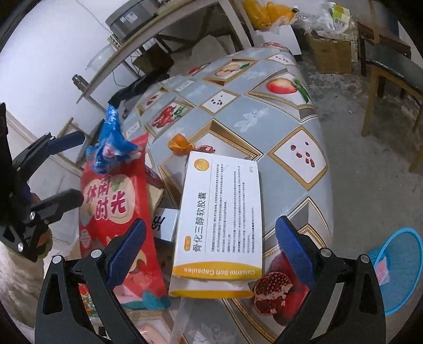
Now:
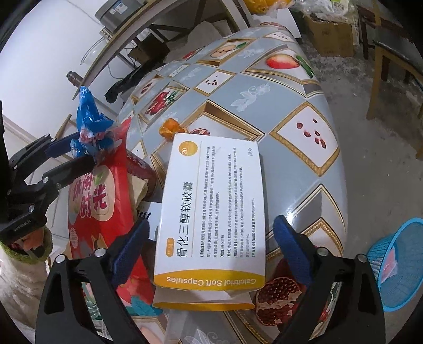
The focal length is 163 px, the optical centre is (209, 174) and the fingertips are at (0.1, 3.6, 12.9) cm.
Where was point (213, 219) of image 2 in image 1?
[221, 222]
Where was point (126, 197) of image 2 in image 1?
[145, 203]
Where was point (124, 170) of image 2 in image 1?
[143, 180]
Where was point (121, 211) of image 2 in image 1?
[140, 215]
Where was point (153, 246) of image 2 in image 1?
[167, 244]
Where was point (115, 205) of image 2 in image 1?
[134, 210]
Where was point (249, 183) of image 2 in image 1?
[250, 195]
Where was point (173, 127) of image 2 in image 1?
[181, 142]
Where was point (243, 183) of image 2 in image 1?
[245, 194]
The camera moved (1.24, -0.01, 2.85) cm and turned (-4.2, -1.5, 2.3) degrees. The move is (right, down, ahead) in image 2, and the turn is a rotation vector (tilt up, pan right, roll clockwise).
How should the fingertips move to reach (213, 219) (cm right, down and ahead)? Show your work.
In image 1: (221, 222)
Lens distortion: too large to triangulate
Depth ≈ 10.0 cm
Right of the camera = (x − centre x) × depth / focal length = (213 − 209) × 10.0 / 163 = 0.2 cm
Down from the camera = (y − centre y) × depth / focal length = (219 − 174) × 10.0 / 163 = 2.8 cm
Offset = (right, down, depth) − fingertips = (0.2, 2.8, 10.0) − (0.1, 3.6, 12.9) = (0.1, -0.8, -2.9) cm
Is that point where the fingertips would close? maybe
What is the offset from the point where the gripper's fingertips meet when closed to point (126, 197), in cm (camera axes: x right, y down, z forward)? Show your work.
In image 1: (145, 203)
Lens distortion: too large to triangulate
Depth ≈ 12.4 cm
Right of the camera ≈ -7.0 cm
Down from the camera ≈ 1.9 cm
Offset = (right, down, depth) − fingertips = (-7.0, 1.9, 12.4) − (0.1, 3.6, 12.9) = (-7.1, -1.7, -0.5) cm
Is that point where the fingertips would close? no
